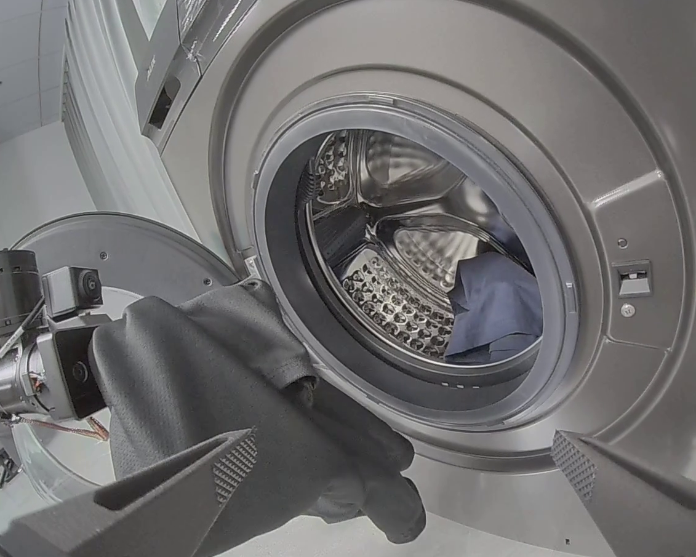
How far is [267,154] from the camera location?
0.877 ft

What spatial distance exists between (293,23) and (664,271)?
0.277 meters

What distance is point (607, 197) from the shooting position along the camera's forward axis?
0.411 ft

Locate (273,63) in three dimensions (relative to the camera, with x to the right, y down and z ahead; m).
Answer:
(-0.062, -0.166, 0.220)

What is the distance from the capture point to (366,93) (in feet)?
0.605

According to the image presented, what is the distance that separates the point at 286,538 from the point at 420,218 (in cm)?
71.0

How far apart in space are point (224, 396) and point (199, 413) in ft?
0.047

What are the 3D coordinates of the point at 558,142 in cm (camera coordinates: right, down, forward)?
(10.4, -6.9, 13.1)

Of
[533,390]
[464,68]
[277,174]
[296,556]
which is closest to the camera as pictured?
[464,68]

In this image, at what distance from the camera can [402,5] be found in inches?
5.48

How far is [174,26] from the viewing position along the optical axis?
0.251m

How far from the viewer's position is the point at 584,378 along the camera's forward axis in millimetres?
180

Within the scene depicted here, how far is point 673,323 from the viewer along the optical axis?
0.121 m

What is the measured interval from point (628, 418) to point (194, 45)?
0.476 m

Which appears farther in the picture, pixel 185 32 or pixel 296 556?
pixel 296 556

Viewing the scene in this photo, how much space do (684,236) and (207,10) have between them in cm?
36.6

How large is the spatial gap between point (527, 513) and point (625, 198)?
1.269ft

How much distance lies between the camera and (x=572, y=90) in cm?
11.2

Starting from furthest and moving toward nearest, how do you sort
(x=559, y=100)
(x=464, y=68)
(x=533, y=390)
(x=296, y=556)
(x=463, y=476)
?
(x=296, y=556), (x=463, y=476), (x=533, y=390), (x=464, y=68), (x=559, y=100)

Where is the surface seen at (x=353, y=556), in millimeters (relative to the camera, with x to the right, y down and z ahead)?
(-8, 509, 475)

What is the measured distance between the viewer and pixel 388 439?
197 millimetres

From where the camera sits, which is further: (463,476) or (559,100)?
(463,476)

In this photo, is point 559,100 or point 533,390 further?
point 533,390
